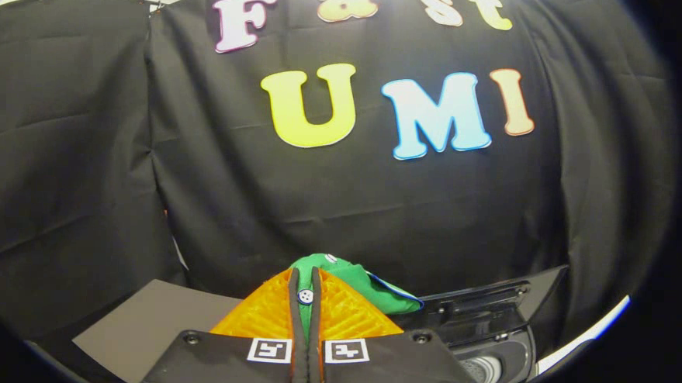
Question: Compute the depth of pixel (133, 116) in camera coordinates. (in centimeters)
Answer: 62.9 cm

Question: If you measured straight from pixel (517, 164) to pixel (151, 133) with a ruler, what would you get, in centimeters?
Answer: 138.4 cm

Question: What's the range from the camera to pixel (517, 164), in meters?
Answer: 0.821 m

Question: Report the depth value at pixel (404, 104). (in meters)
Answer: 0.787 m

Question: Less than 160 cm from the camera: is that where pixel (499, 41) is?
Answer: Yes

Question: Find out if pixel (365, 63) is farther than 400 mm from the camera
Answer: Yes

